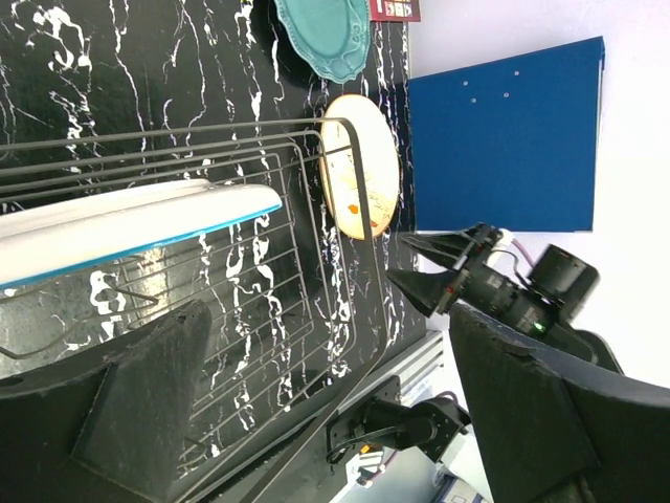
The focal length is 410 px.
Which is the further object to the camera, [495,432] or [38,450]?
[495,432]

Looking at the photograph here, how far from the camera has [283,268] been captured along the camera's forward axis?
0.482m

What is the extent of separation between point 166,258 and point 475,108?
56.5 cm

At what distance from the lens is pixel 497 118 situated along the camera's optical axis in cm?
67.1

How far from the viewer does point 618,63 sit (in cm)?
63.7

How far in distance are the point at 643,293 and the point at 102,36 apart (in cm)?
80.1

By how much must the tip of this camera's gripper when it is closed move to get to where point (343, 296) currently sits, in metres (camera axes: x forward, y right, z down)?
(0.434, 0.012, 0.039)

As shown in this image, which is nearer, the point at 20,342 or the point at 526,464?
the point at 526,464

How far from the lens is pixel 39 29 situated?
281 mm

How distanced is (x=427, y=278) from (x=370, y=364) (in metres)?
0.159

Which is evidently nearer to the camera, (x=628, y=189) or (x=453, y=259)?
(x=453, y=259)

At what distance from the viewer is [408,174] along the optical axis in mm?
745

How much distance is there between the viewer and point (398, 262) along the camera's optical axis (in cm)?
71.4

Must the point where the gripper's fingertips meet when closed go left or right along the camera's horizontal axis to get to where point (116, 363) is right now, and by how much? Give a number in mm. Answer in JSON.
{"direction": "left", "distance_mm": 44}

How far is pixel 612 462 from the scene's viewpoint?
2.50 inches

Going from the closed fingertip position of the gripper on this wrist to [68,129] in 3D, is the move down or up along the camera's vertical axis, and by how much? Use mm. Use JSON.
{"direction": "up", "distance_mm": 112}

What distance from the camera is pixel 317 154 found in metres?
0.513

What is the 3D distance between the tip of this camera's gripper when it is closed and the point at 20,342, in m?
0.250

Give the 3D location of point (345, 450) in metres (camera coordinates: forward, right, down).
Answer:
(0.568, 0.013, 0.272)

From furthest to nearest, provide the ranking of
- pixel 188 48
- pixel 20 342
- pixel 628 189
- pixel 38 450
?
pixel 628 189
pixel 188 48
pixel 20 342
pixel 38 450

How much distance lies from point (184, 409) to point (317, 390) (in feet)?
1.434

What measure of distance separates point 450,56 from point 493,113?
189 mm

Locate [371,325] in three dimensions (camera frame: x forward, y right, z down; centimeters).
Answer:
(63.9, 5.4, 10.9)

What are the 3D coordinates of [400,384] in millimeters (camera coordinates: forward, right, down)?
(708, 111, 223)

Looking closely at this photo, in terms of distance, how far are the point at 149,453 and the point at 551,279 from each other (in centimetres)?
49.1

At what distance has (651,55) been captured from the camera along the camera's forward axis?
2.012 ft

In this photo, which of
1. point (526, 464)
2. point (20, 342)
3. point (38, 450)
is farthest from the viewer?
point (20, 342)
